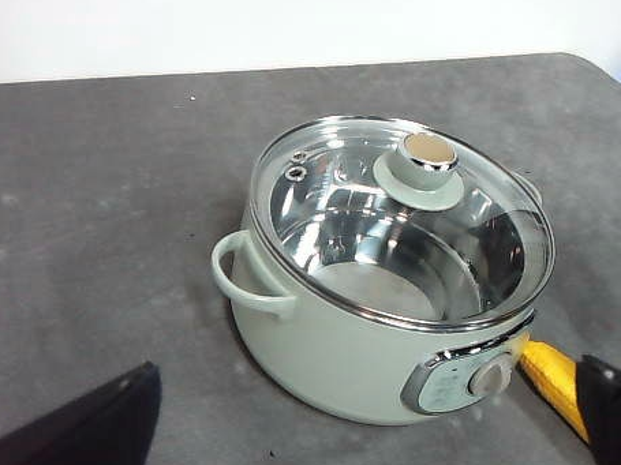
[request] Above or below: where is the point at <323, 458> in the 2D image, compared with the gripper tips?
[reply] Below.
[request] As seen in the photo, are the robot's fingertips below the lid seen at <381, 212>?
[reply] Yes.
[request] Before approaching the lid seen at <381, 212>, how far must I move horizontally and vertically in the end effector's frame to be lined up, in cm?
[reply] 1.1 centimetres to the right / 8.7 centimetres down.
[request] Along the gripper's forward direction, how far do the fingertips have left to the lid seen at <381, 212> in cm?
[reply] 42.1 centimetres.
